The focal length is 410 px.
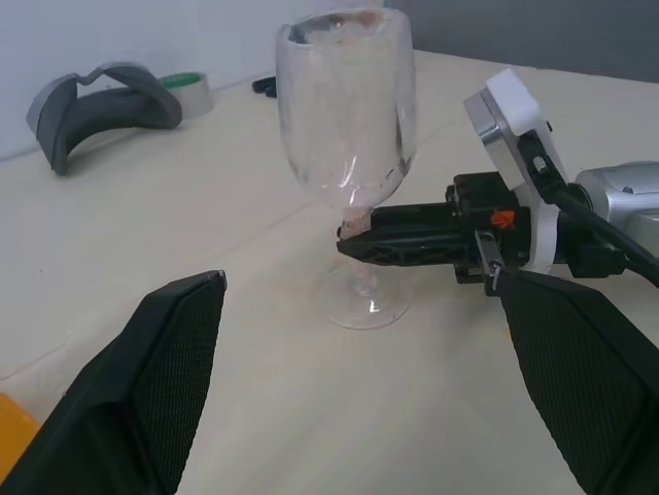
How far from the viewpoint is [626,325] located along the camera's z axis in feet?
0.223

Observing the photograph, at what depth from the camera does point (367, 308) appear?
280 mm

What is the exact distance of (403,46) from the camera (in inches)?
7.00

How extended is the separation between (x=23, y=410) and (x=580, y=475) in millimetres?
250

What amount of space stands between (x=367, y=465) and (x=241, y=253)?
197 millimetres

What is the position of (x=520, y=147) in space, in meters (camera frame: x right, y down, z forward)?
(0.079, -0.043, 0.165)

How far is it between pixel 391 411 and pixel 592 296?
169 millimetres

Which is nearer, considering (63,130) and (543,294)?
(543,294)

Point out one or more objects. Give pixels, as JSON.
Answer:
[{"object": "glass", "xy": [349, 114]}]

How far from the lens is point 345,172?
19.8cm

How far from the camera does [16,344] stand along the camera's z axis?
0.916ft

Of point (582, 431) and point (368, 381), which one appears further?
point (368, 381)

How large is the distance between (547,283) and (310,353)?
0.629 ft

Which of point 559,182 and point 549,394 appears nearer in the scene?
point 549,394

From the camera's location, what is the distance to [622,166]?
0.213m

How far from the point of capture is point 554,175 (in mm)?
166

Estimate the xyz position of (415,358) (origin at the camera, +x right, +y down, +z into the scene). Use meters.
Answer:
(0.053, 0.065, 0.247)

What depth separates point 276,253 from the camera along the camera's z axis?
0.335 meters
